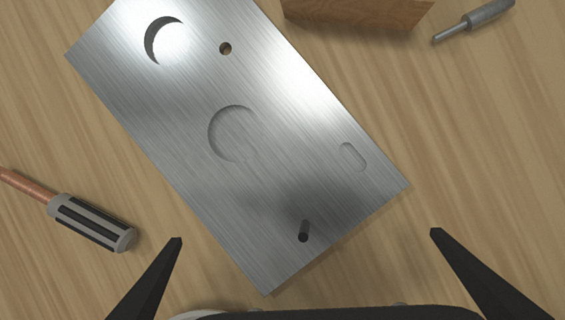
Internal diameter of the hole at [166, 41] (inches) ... 1.1
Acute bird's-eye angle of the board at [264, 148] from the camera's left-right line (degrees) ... 50
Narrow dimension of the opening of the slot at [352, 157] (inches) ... 0.3
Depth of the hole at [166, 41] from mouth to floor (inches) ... 0.2
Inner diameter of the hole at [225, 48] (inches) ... 0.3
